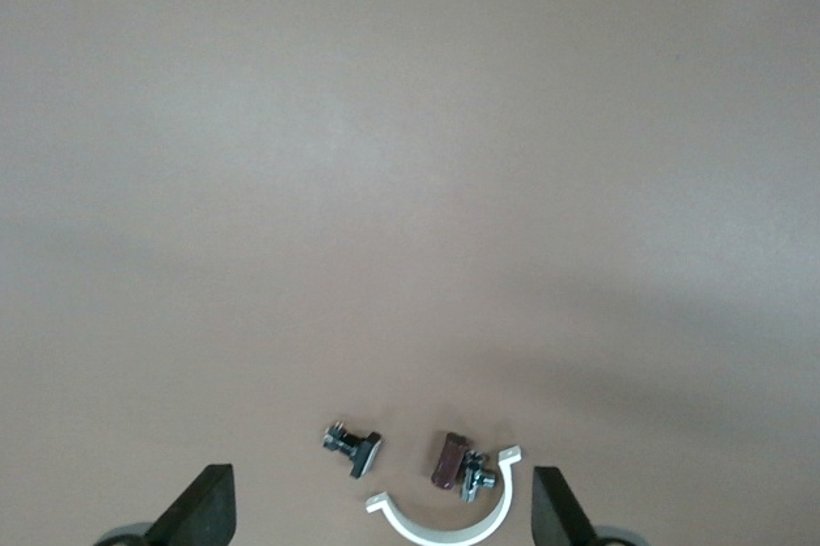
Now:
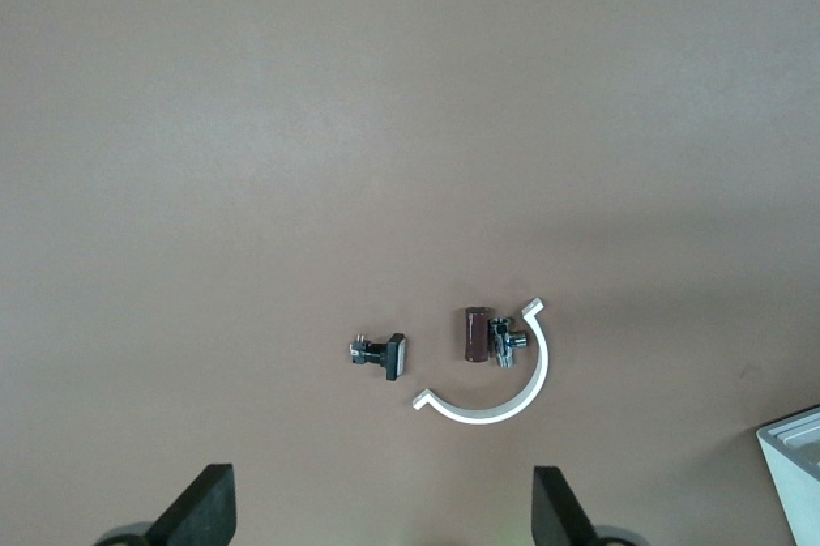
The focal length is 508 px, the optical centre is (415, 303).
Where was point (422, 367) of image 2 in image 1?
[387, 471]
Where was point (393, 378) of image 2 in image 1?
[357, 475]
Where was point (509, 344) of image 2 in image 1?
[477, 481]
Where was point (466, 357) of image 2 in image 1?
[433, 477]
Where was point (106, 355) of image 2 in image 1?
[89, 356]
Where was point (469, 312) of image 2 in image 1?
[450, 438]
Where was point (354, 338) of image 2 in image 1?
[333, 423]
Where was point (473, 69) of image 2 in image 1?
[529, 222]
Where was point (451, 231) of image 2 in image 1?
[458, 358]
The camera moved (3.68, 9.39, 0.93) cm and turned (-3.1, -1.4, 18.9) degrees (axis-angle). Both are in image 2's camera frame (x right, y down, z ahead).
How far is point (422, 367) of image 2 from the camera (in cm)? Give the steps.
Match in image 1: (387, 471)
Lens distortion: small
Corrected for the turn = (387, 471) rotated by (3.1, 1.4, -18.9) degrees = (450, 440)
Parallax in y = 440 - 367 = 73 px
Pixels from centre = 440 - 303 = 137 px
Depth = (focal length * move down - pixels from centre * move ahead) / parallax = (508 * 9.39 - 137 * 0.93) / 73 = (4770.12 - 127.41) / 73 = 4642.71 / 73 = 63.6 cm
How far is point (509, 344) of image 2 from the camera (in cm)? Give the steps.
Match in image 1: (477, 481)
Lens distortion: small
Corrected for the turn = (477, 481) rotated by (3.1, 1.4, -18.9) degrees = (538, 421)
Parallax in y = 421 - 344 = 77 px
Pixels from centre = 421 - 303 = 118 px
Depth = (focal length * move down - pixels from centre * move ahead) / parallax = (508 * 9.39 - 118 * 0.93) / 77 = (4770.12 - 109.74) / 77 = 4660.38 / 77 = 60.5 cm
